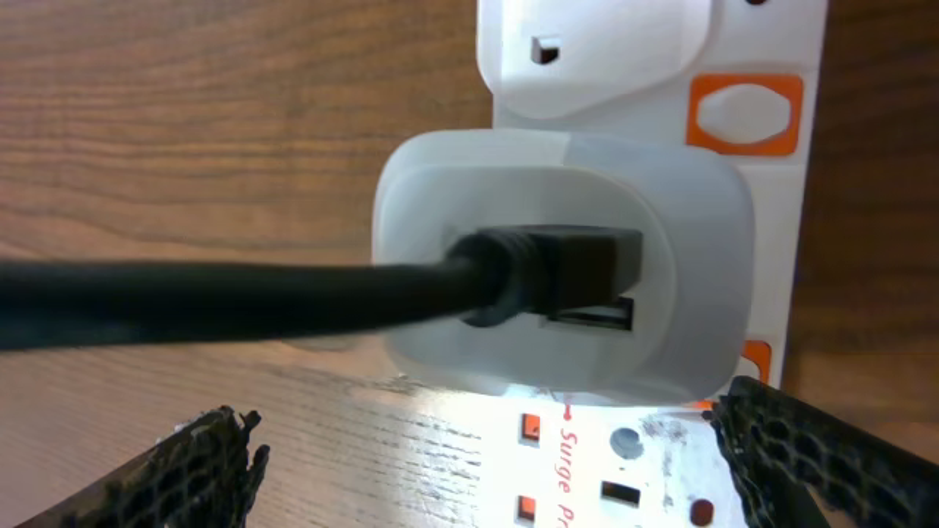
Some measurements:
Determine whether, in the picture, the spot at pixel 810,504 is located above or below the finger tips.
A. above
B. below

B.

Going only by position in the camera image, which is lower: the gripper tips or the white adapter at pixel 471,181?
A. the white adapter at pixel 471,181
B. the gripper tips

B.

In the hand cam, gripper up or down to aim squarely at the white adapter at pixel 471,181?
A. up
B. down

A.

